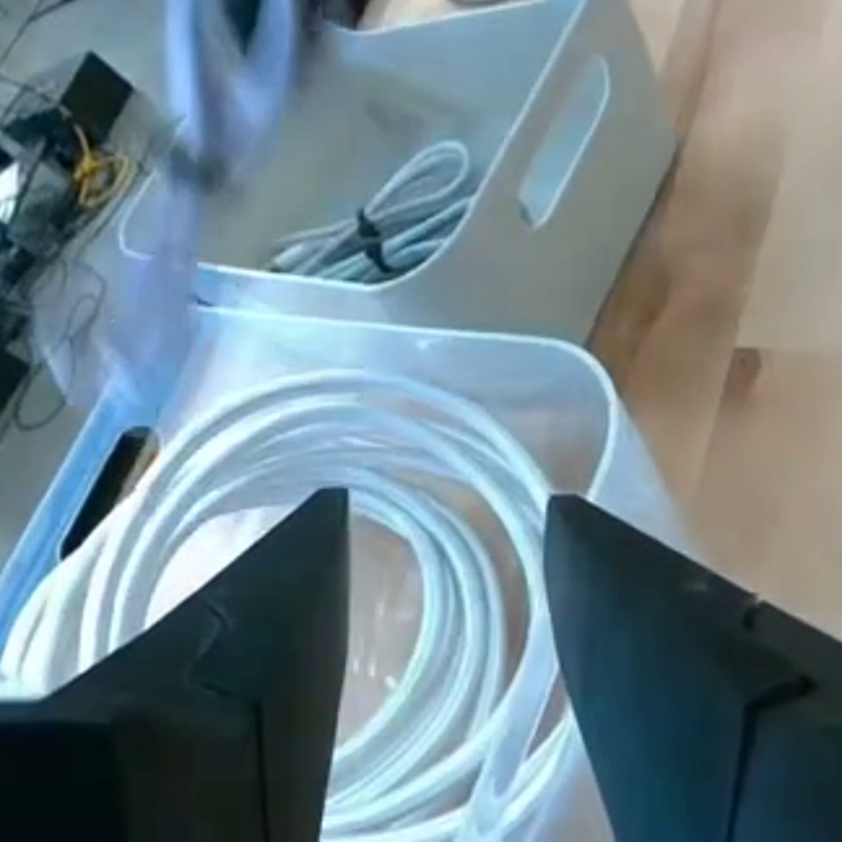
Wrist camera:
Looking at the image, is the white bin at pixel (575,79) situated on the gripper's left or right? right
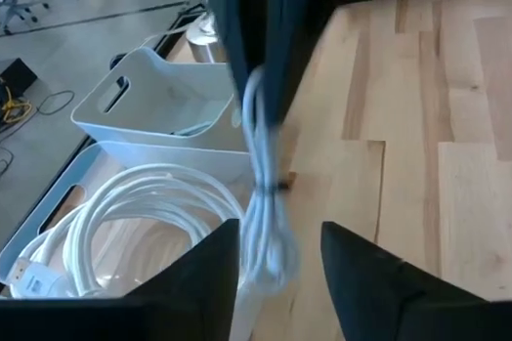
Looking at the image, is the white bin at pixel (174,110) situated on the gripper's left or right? left
